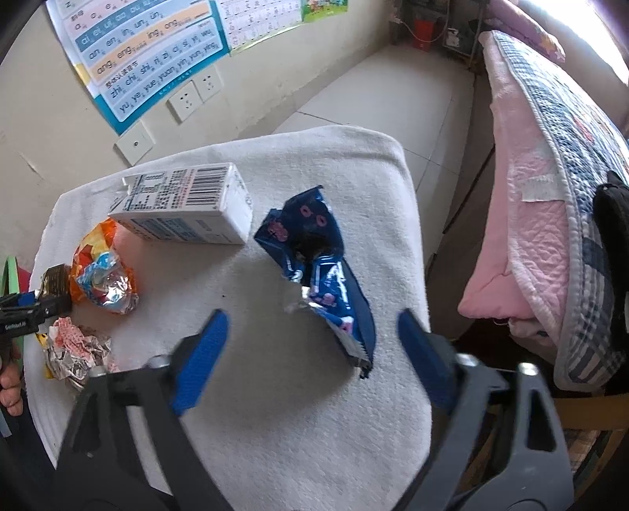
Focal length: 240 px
Which one's nearer, the surface at column 311, row 57 or the surface at column 388, row 85?
the surface at column 311, row 57
Which one's nearer, the surface at column 252, row 351 or the surface at column 254, row 50?
the surface at column 252, row 351
Which one's nearer, the surface at column 212, row 331 or the surface at column 270, row 138?
the surface at column 212, row 331
Taking 11 cm as the threshold, is the surface at column 375, row 368 beyond it from the camera? Return a boolean.
true
how far is the surface at column 311, row 57 from the surface at column 388, row 85 in real life
(in cm)
44.7 cm
